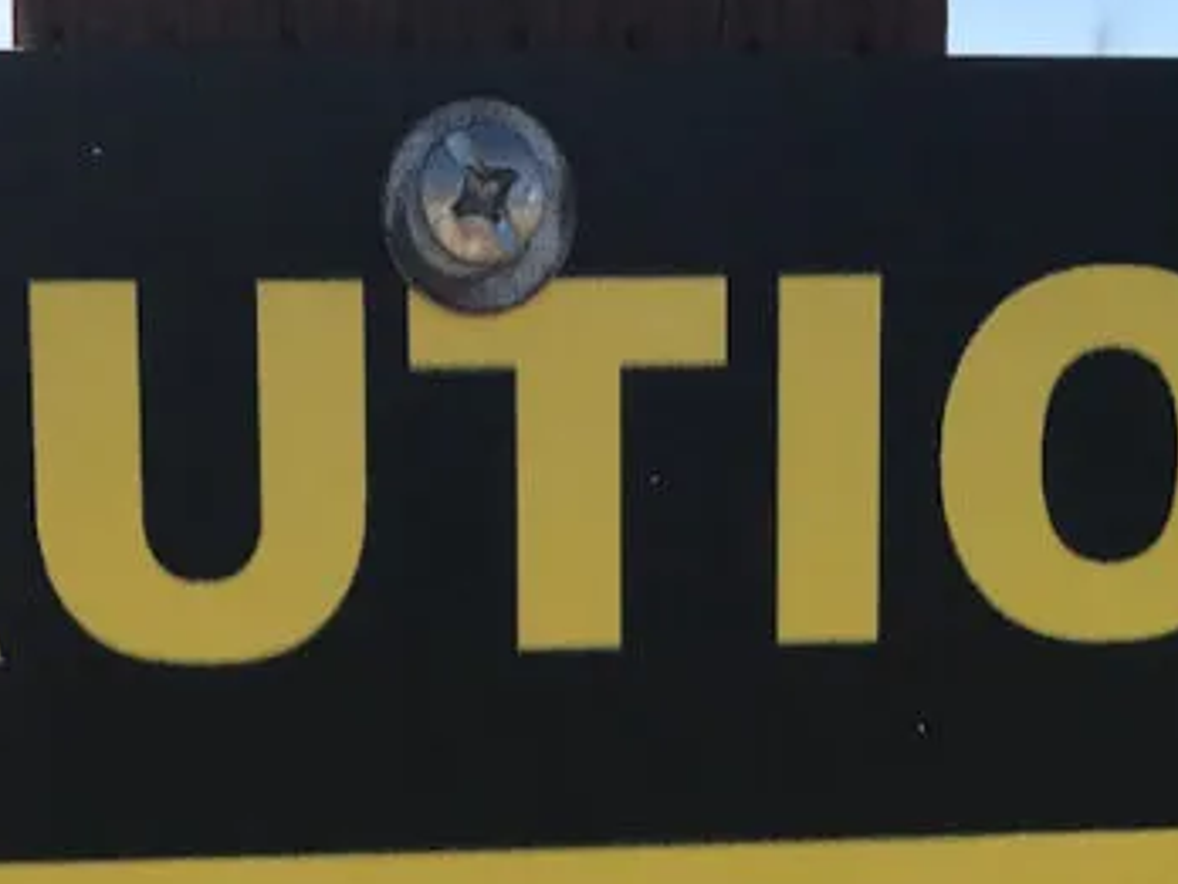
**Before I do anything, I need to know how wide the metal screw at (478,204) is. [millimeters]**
20 millimeters.

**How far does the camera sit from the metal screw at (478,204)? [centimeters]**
33.8 centimeters.

